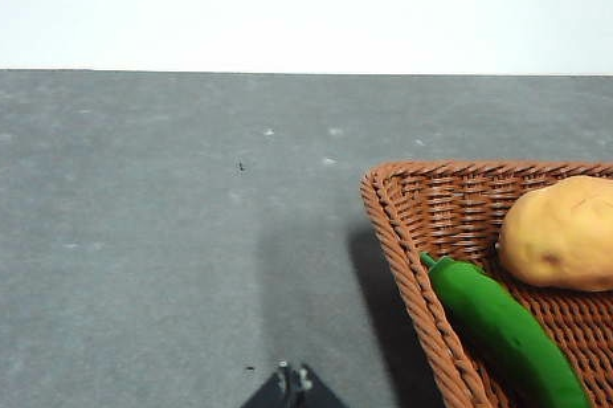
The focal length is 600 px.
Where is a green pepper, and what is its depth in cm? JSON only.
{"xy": [517, 362], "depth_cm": 26.6}
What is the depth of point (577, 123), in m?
0.630
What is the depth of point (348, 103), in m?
0.656
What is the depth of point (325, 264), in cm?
38.5
